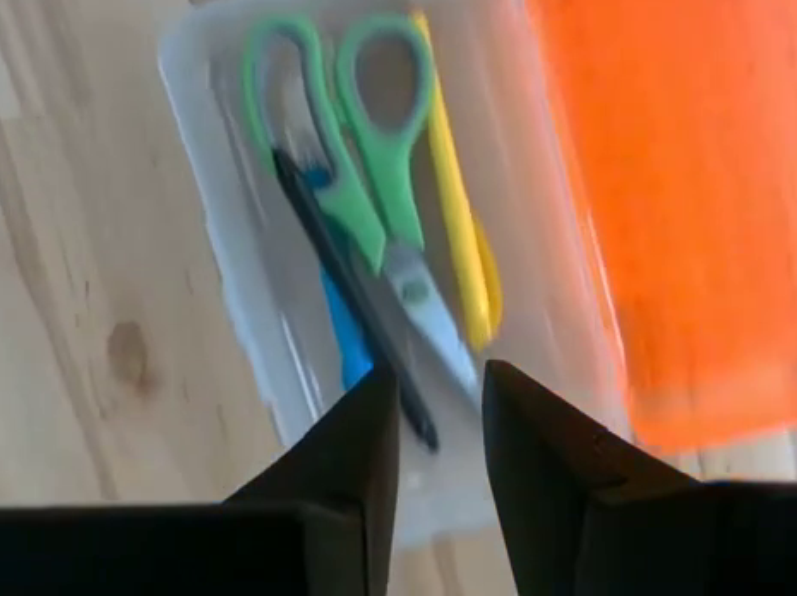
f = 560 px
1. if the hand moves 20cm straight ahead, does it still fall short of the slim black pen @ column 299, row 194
no
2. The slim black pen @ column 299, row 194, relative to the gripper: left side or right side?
left
